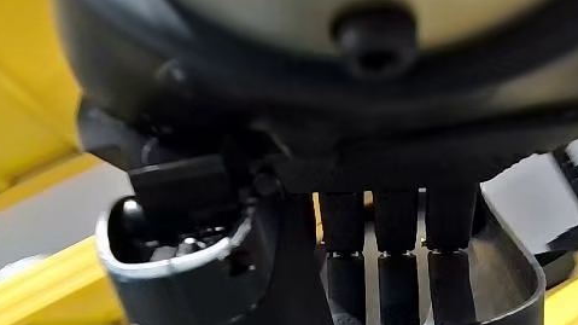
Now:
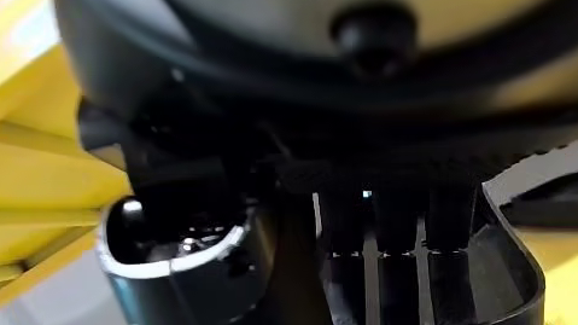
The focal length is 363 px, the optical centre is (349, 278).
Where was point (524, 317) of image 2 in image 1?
on the gripper
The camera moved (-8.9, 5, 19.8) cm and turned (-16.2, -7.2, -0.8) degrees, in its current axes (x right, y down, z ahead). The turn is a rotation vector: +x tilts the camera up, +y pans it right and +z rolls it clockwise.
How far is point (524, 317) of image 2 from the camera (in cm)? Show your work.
In image 1: it moves with the camera, so can't triangulate
Estimated depth ≈ 10.5 cm
